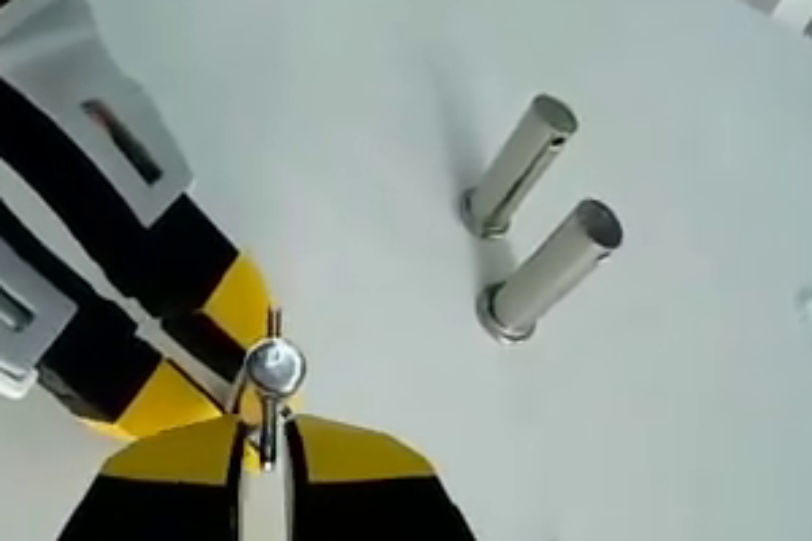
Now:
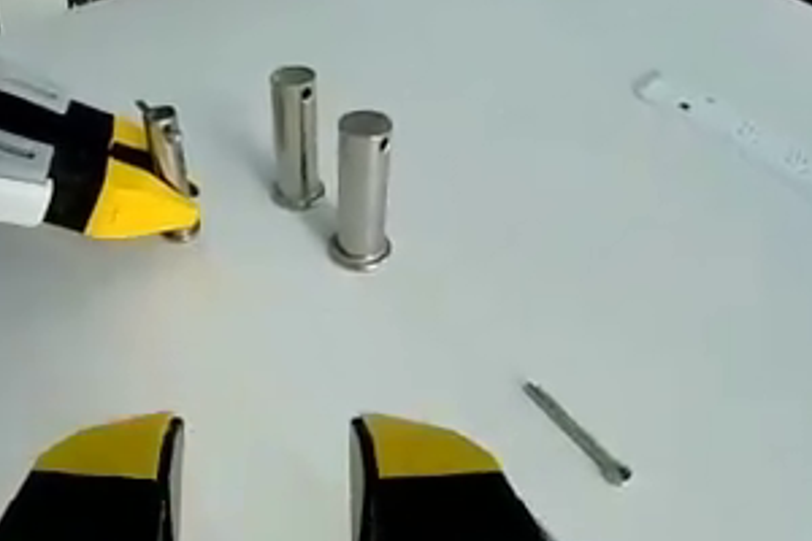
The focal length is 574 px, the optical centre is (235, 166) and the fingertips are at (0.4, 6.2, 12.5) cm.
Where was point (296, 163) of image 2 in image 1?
[503, 190]
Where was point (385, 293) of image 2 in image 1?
[508, 373]
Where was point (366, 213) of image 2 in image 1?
[539, 294]
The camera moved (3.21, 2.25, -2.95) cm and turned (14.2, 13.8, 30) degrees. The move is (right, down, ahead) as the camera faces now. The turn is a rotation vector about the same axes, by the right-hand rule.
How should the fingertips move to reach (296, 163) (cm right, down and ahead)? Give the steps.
Match in image 1: (503, 190)
Lens distortion: too large to triangulate
Depth ≈ 25.5 cm
Right of the camera = (x - centre x) × depth / focal length = (296 - 235) × 25.5 / 574 = 2.7 cm
Down from the camera = (y - centre y) × depth / focal length = (163 - 166) × 25.5 / 574 = -0.1 cm
From the fingertips = (right, down, depth) - fingertips = (2.7, -0.1, 25.5) - (0.4, 6.2, 12.5) = (2.3, -6.3, 13.0) cm
If I closed now, would that point be between the fingertips? no
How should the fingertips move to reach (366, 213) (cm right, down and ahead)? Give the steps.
Match in image 1: (539, 294)
Lens distortion: too large to triangulate
Depth ≈ 21.6 cm
Right of the camera = (x - centre x) × depth / focal length = (366 - 235) × 21.6 / 574 = 4.9 cm
Down from the camera = (y - centre y) × depth / focal length = (213 - 166) × 21.6 / 574 = 1.8 cm
From the fingertips = (right, down, depth) - fingertips = (4.9, 1.8, 21.6) - (0.4, 6.2, 12.5) = (4.5, -4.4, 9.1) cm
If I closed now, would that point be between the fingertips? no
